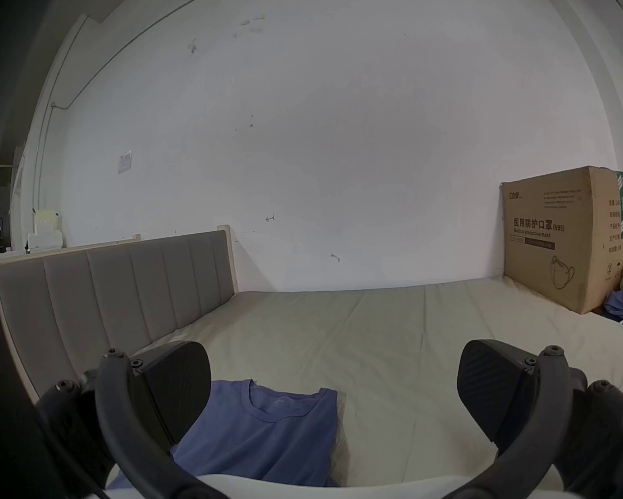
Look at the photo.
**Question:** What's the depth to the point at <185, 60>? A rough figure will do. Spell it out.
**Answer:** forty-seven inches

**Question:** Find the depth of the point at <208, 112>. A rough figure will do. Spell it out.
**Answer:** forty-eight inches

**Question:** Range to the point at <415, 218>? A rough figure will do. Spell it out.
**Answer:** forty-one inches

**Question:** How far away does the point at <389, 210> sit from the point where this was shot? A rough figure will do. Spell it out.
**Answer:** forty-two inches

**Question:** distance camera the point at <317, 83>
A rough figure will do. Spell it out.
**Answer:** forty-one inches

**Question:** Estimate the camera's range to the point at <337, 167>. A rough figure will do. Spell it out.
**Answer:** forty-three inches

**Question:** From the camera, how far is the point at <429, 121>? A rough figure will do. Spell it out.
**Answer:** thirty-seven inches

